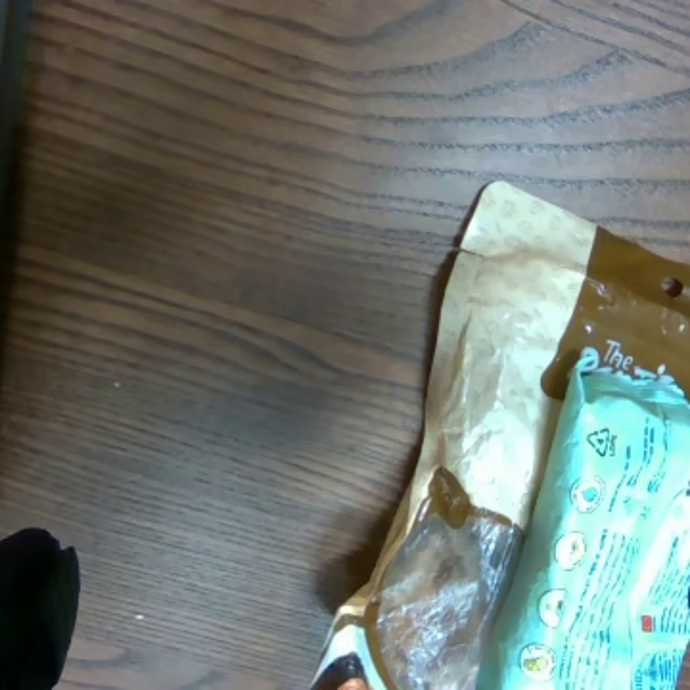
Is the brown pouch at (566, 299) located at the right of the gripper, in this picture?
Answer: yep
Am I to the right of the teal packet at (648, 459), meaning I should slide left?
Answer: nope
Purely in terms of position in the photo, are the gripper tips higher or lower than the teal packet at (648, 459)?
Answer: In the photo, the gripper tips appear lower than the teal packet at (648, 459).
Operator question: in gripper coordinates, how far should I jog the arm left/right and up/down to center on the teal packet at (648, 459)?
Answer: Shift 0.094m right and 0.051m down.
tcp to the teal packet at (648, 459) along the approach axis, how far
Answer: Looks like 0.096m.
